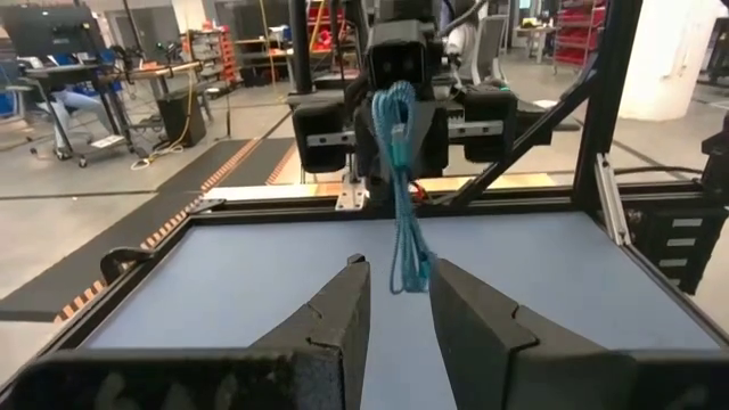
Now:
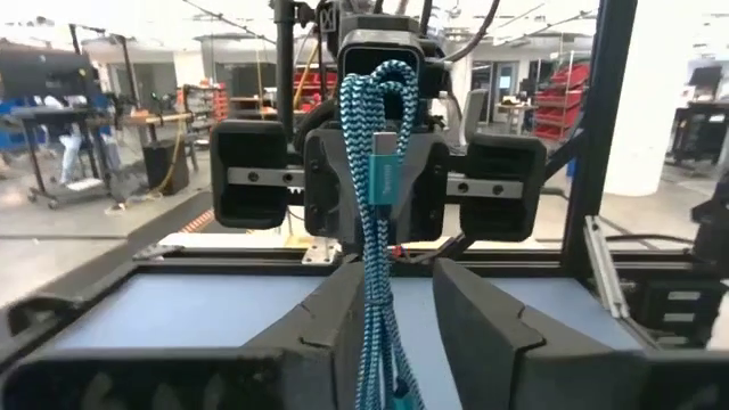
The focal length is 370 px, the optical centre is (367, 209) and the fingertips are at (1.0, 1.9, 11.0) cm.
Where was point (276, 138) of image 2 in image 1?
[333, 113]
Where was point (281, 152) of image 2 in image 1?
[338, 121]
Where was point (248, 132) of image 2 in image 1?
[318, 114]
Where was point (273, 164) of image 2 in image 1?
[334, 129]
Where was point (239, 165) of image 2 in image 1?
[313, 133]
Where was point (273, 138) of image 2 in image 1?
[332, 113]
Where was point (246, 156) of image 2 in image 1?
[316, 128]
